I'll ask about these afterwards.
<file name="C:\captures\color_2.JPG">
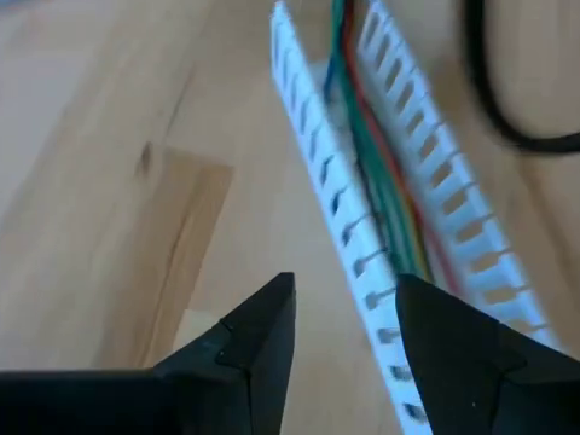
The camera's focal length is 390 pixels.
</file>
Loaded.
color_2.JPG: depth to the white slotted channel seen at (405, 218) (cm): 19.8
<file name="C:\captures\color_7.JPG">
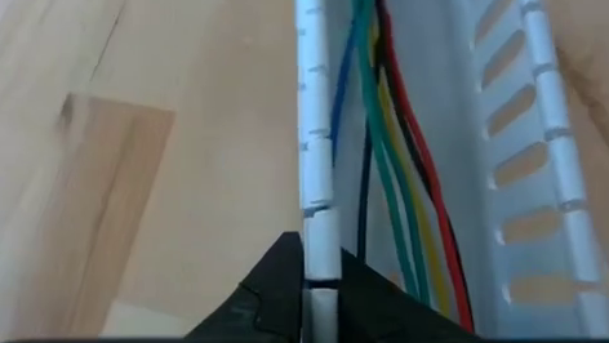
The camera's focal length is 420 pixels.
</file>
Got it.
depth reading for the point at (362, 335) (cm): 6.2
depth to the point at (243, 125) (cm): 16.1
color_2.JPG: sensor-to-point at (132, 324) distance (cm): 17.7
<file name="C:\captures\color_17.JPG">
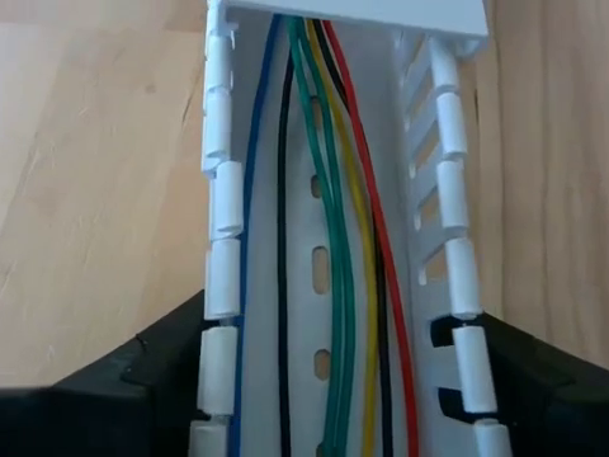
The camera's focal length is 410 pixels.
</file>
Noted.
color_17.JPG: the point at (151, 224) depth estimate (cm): 12.3
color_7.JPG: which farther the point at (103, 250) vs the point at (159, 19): point at (159, 19)
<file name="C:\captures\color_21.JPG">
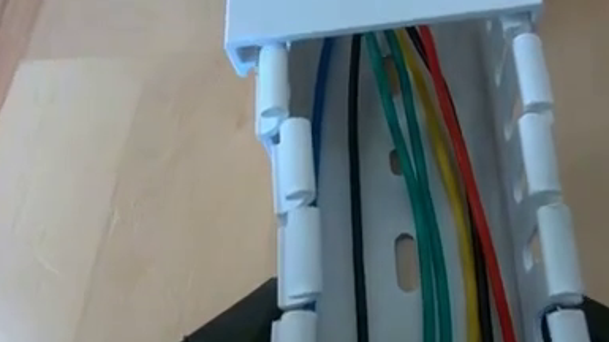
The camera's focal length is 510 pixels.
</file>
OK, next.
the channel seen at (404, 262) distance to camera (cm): 11.7
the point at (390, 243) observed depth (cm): 11.9
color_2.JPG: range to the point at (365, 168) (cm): 20.6
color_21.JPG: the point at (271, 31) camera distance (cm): 9.6
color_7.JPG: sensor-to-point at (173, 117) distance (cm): 16.1
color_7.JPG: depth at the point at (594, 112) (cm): 16.9
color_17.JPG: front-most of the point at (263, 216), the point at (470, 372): point at (470, 372)
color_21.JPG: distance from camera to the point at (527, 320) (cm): 8.9
